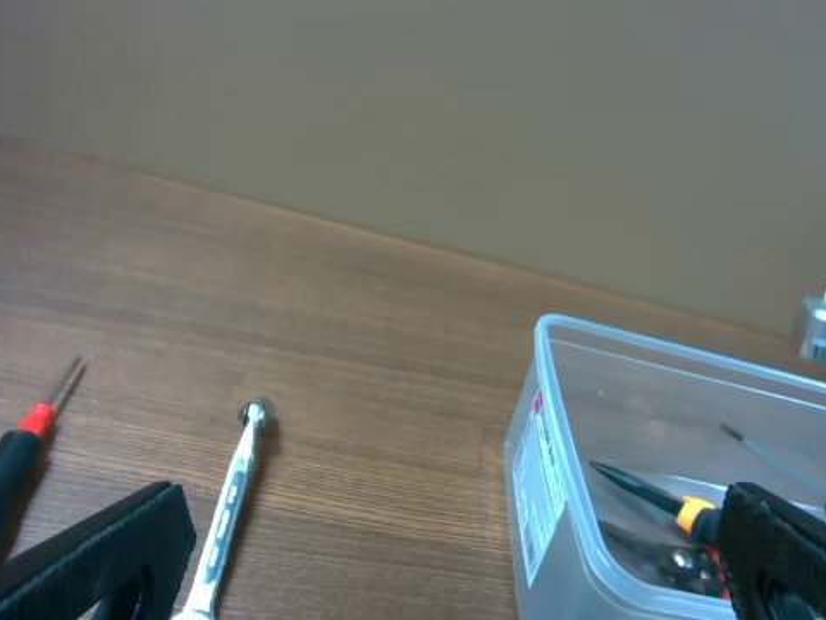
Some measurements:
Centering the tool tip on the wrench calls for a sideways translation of 11.4 centimeters left.
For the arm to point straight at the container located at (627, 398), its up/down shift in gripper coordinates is 13.9 centimeters down.
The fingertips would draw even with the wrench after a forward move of 18.3 centimeters.
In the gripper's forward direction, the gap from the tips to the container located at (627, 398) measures 23.2 centimeters.
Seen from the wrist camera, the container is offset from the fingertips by 10.9 centimeters right.
